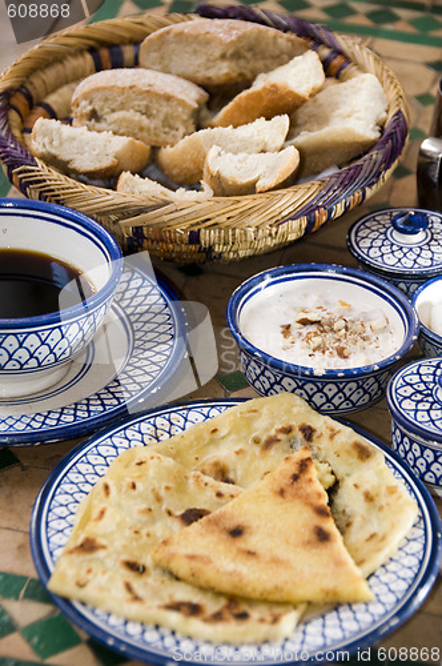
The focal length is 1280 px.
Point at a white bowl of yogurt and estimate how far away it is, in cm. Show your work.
Location: (321, 333)
Edge pixels: (228, 321), (412, 345)
Size in pixels = sqrt((412 - 228)**2 + (345 - 321)**2) = 186 px
Physical size ~ 10.5 cm
Depth = focal length * physical size / size in pixels = 1280 * 10.5 / 186 = 72.3 cm
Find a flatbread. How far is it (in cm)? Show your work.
Location: (334, 460)
Edge pixels: (201, 422), (414, 518)
Size in pixels = sqrt((414 - 201)**2 + (518 - 422)**2) = 234 px
Physical size ~ 11.6 cm
Depth = focal length * physical size / size in pixels = 1280 * 11.6 / 234 = 63.5 cm
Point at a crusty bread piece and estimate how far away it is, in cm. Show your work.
Location: (219, 49)
Edge pixels: (140, 52), (308, 47)
Size in pixels = sqrt((308 - 140)**2 + (52 - 47)**2) = 168 px
Physical size ~ 11.7 cm
Depth = focal length * physical size / size in pixels = 1280 * 11.7 / 168 = 89.1 cm
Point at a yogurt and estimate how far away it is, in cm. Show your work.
Location: (320, 325)
Edge pixels: (240, 317), (398, 333)
Size in pixels = sqrt((398 - 240)**2 + (333 - 317)**2) = 159 px
Physical size ~ 9.1 cm
Depth = focal length * physical size / size in pixels = 1280 * 9.1 / 159 = 73.3 cm
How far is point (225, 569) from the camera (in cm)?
57.0
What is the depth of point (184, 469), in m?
0.631
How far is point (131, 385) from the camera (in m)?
0.699
